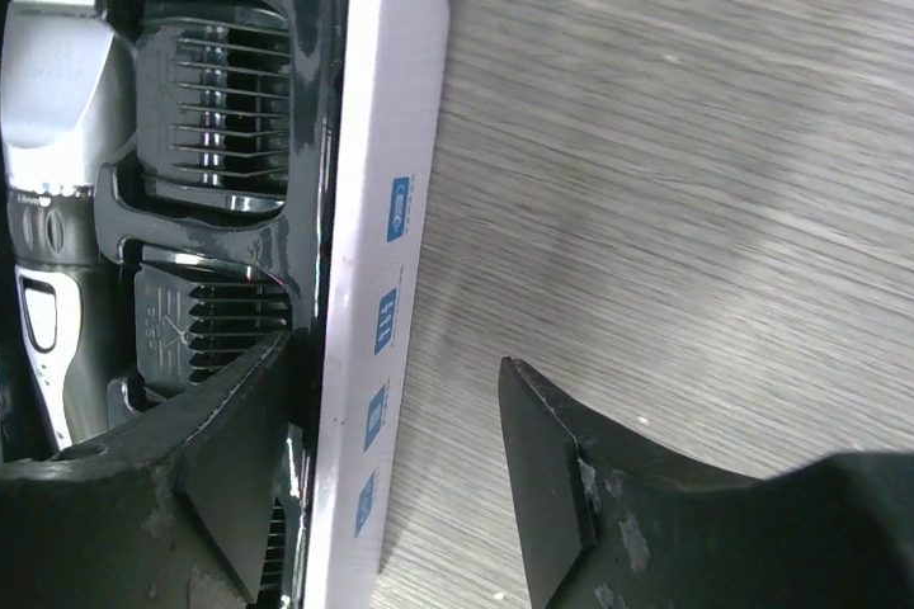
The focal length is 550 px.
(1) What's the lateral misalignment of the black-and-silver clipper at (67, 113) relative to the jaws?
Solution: Left 86 millimeters
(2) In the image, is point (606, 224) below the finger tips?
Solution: No
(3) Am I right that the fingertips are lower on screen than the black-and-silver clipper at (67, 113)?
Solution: Yes
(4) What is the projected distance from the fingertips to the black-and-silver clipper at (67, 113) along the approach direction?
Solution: 45 millimeters
